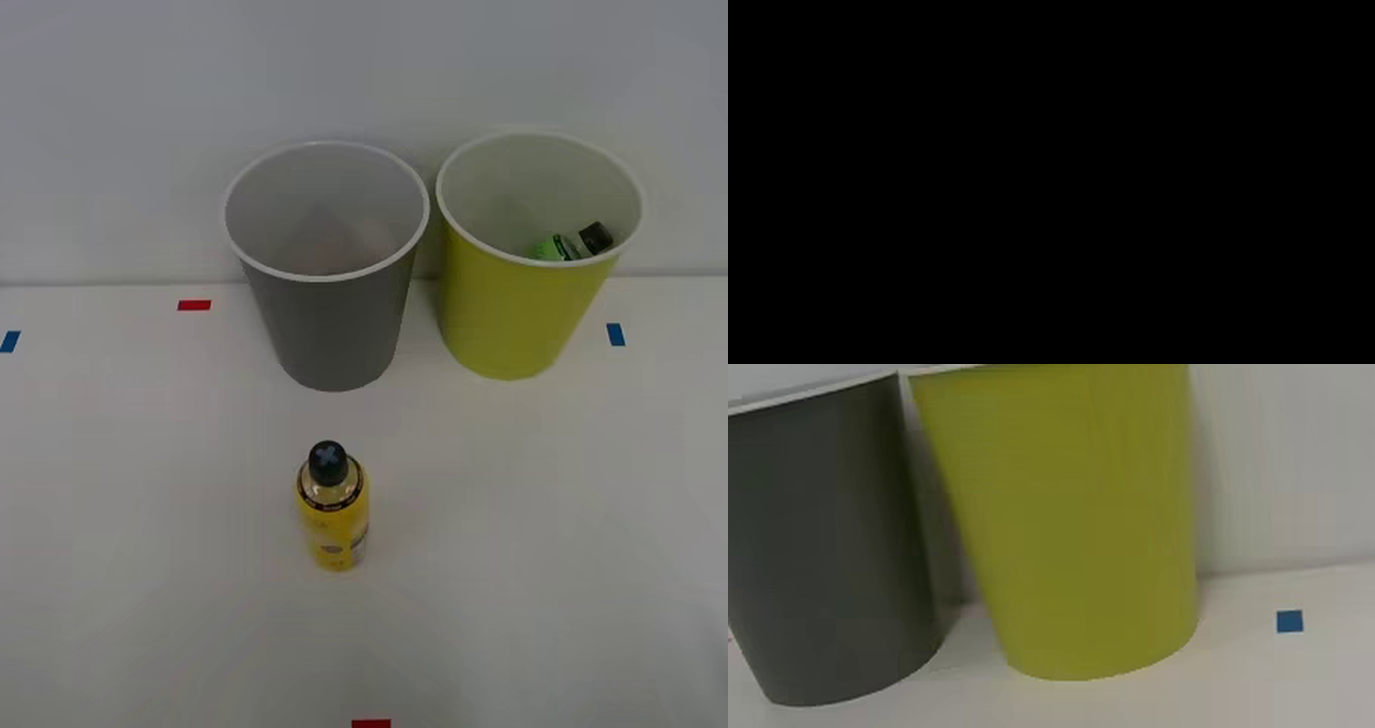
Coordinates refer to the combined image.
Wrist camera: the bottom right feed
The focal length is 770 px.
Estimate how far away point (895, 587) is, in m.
0.598
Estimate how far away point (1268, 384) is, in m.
0.618
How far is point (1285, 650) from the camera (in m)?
0.547
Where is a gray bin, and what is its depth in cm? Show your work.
Pixel: (807, 539)
Endpoints: (765, 396), (862, 696)
Apparent size = √((862 - 765)² + (696 - 396)²) = 315 px
Real size ≈ 23.8 cm
Distance from the camera = focal length × real size / apparent size = 770 × 23.8 / 315 = 58.2 cm
